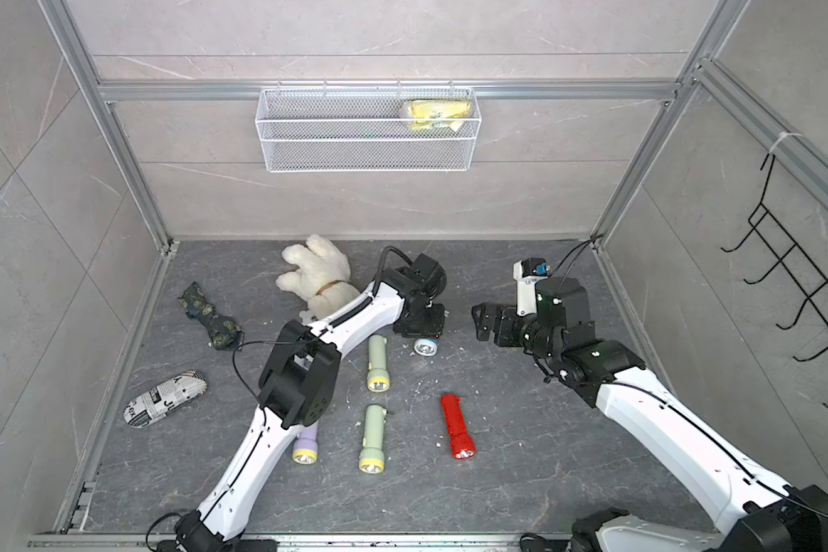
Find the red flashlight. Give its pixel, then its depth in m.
(462, 443), 0.850 m
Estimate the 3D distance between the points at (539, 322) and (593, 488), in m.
0.402
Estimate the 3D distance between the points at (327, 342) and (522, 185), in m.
0.755
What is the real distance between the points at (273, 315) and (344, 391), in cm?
25.8
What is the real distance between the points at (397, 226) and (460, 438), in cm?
59.1
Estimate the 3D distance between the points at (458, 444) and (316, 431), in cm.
26.8
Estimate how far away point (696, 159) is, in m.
0.938
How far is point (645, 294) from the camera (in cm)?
110.2
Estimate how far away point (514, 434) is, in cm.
89.8
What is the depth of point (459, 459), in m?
0.853
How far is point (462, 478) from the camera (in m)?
0.844
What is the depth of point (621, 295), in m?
1.177
